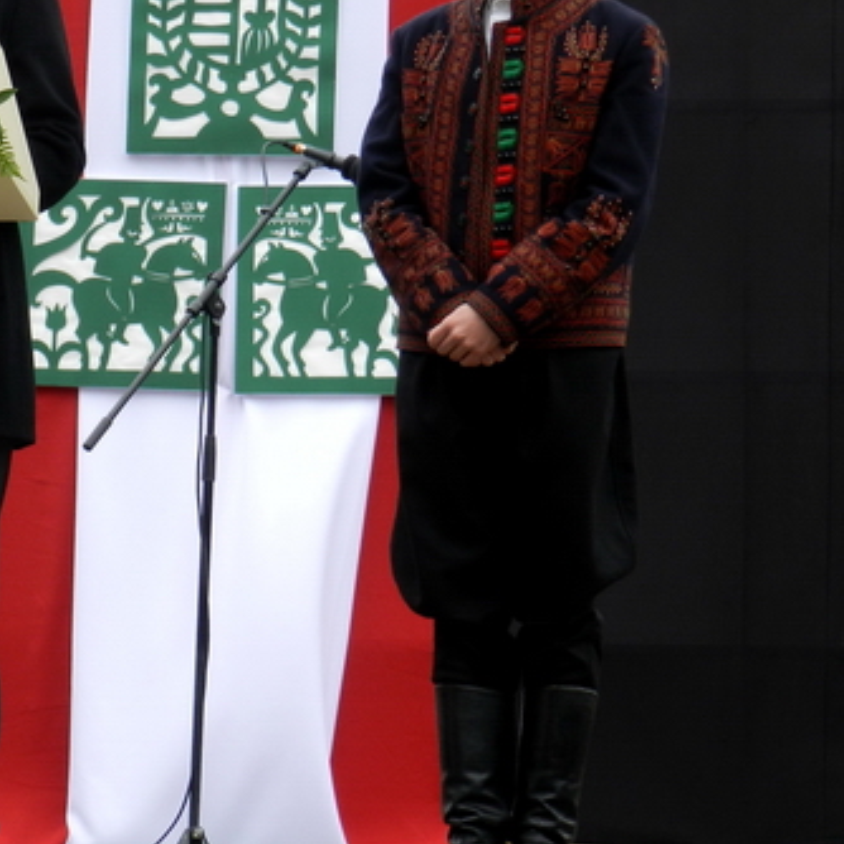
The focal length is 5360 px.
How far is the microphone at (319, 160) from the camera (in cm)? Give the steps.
Edges: (276, 143), (356, 179)
Actual size parallel to the image plane: about 14.3 cm
Apparent size = sqrt((356 - 276)^2 + (179 - 143)^2) = 88 px
Depth = focal length * actual size / apparent size = 5360 * 14.3 / 88 = 871.0 cm
